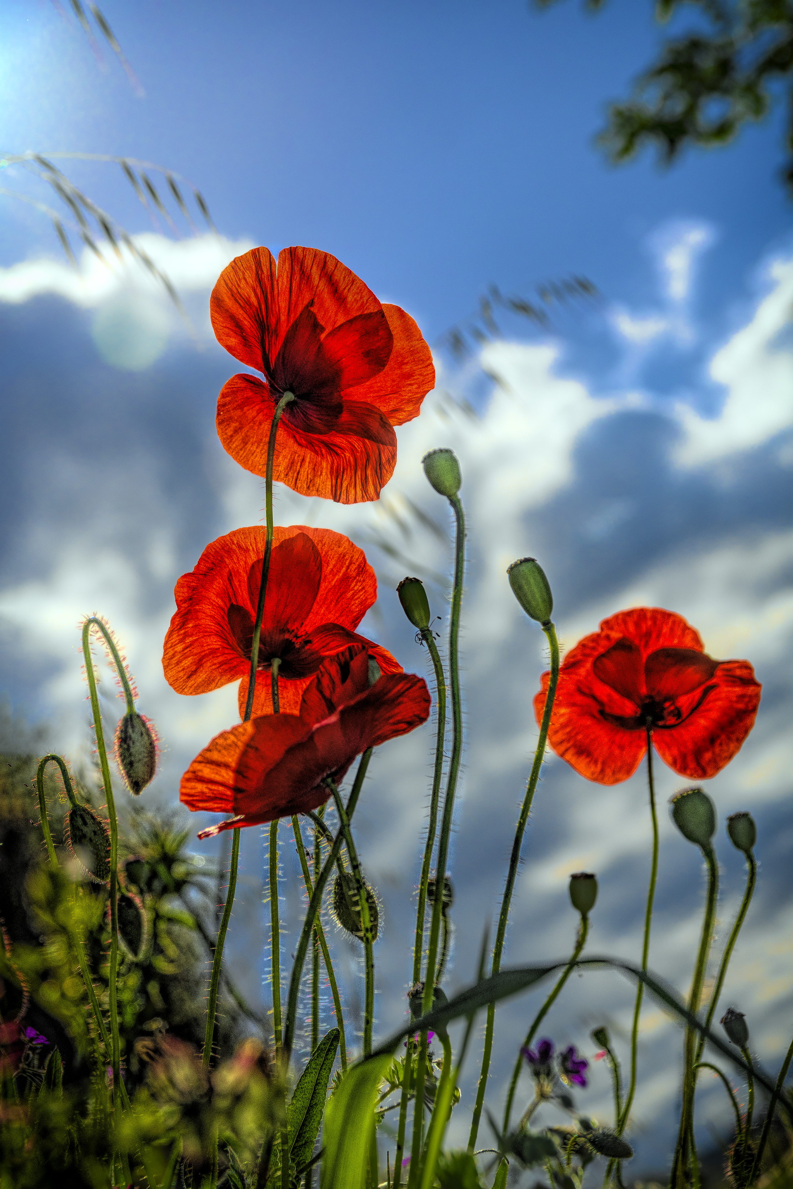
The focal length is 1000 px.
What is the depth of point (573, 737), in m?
0.36
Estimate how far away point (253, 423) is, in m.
0.31
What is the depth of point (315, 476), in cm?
32.6
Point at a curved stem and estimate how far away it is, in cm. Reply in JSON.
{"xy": [511, 870], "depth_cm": 26.1}
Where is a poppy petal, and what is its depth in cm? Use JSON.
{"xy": [247, 308], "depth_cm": 28.3}
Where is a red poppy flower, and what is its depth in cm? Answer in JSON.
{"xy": [320, 369], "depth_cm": 28.8}
